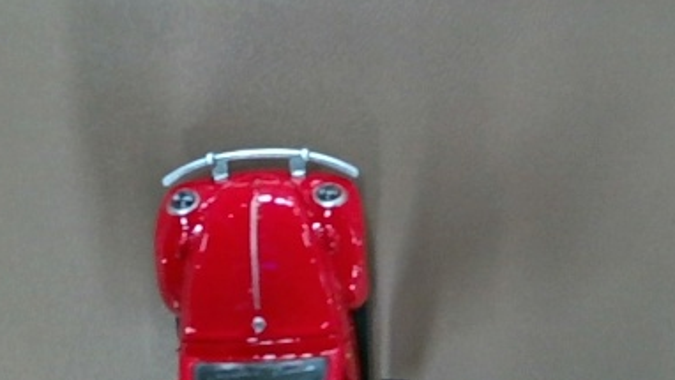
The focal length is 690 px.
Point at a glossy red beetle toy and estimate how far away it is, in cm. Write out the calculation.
Location: (258, 248)
Endpoints: (179, 368), (361, 359)
Size in pixels = √((361 − 179)² + (368 − 359)²) = 182 px
True size ≈ 3.6 cm
Distance = focal length × true size ÷ size in pixels = 690 × 3.6 ÷ 182 = 13.6 cm
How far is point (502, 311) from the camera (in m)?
0.163
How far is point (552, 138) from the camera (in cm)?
15.8
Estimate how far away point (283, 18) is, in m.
0.155
